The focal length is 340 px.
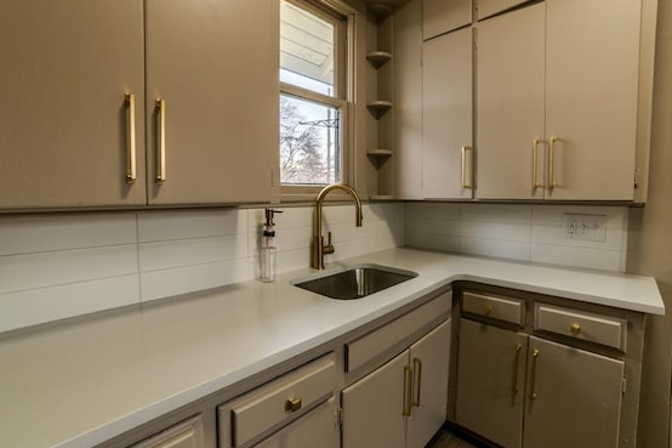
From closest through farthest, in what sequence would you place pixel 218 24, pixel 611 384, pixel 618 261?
1. pixel 218 24
2. pixel 611 384
3. pixel 618 261

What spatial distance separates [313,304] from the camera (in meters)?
1.14

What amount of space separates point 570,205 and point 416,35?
121cm

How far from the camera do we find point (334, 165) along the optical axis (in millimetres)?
1911

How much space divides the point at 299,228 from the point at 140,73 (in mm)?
947

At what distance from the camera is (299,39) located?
1698 mm

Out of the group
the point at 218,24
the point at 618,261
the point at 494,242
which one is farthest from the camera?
the point at 494,242

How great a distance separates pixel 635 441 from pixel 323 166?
1.72 meters

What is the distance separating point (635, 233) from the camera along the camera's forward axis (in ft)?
4.72

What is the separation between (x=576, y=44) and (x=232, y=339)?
168cm

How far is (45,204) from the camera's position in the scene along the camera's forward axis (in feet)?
2.41

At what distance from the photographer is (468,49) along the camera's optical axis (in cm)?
162

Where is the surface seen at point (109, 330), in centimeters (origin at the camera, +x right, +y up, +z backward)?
(-59, -28, -92)

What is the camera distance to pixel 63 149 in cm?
75

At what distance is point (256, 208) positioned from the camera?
1.46m

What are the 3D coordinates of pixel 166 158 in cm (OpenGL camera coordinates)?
(-44, 17, -89)

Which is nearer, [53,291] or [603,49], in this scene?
[53,291]

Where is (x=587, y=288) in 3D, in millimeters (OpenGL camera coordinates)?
(990, -251, -1286)

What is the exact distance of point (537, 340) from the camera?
53.9 inches

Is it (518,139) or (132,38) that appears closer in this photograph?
(132,38)

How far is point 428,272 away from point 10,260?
4.72 feet

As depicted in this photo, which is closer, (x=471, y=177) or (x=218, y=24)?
(x=218, y=24)

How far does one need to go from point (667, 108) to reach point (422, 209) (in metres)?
1.25
